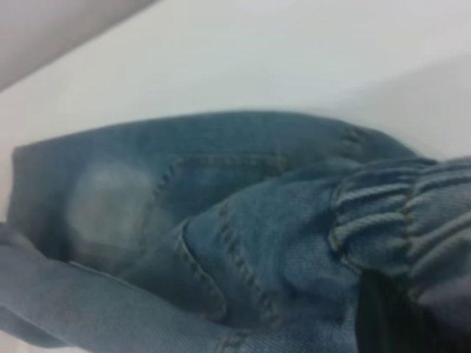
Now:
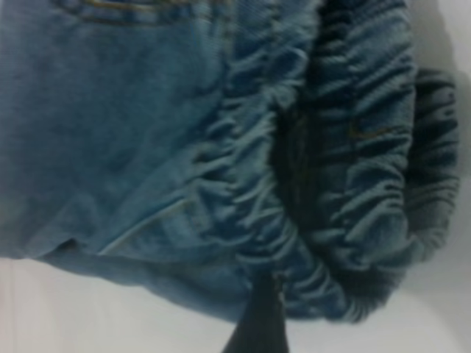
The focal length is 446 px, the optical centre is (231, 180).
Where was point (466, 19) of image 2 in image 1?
out of view
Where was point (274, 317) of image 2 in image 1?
on the gripper
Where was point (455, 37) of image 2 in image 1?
out of view
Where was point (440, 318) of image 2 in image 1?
out of view
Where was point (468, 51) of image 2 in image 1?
out of view
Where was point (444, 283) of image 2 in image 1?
out of view
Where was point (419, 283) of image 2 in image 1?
out of view
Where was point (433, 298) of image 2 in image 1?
out of view
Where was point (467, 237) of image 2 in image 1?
out of view
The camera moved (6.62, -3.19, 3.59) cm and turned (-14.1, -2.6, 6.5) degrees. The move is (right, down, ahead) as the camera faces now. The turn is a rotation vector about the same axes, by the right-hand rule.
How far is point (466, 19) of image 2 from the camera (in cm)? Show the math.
In image 1: out of view, so can't triangulate
Depth ≈ 13.9 cm
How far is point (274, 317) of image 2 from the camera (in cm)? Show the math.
In image 1: it moves with the camera, so can't triangulate
Depth ≈ 9.8 cm
